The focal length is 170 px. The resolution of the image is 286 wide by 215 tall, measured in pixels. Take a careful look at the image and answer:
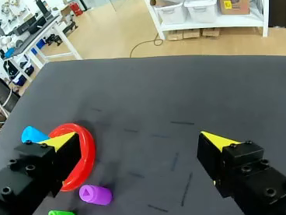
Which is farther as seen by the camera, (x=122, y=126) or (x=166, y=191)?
(x=122, y=126)

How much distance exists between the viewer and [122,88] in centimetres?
41.4

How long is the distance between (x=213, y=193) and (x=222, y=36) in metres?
1.523

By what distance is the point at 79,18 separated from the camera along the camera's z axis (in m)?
3.499

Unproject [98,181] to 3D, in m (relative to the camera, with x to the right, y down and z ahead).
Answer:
(-0.088, 0.152, 0.299)

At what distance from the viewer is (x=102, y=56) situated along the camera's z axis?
75.86 inches

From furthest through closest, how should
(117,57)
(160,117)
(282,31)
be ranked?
(117,57)
(282,31)
(160,117)

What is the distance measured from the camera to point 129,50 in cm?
176.0

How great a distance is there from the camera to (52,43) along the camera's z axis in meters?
3.209

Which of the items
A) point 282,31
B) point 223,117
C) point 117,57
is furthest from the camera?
point 117,57

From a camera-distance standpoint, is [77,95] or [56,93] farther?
[56,93]

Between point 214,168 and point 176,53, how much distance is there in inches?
58.72

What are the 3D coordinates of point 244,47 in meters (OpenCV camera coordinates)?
(0.892, -0.487, 1.166)

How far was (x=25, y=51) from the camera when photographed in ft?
4.050

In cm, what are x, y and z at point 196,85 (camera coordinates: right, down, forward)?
(11.2, -4.4, 33.2)

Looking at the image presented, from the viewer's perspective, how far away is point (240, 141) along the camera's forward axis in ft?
0.778

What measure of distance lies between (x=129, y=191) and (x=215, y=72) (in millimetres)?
294

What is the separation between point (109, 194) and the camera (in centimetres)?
26.8

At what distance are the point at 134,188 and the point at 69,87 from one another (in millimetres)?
401

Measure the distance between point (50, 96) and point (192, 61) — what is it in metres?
0.495

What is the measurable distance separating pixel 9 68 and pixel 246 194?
3.838 m

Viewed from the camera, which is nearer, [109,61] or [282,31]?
[109,61]

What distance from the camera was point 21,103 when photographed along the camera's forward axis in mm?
639
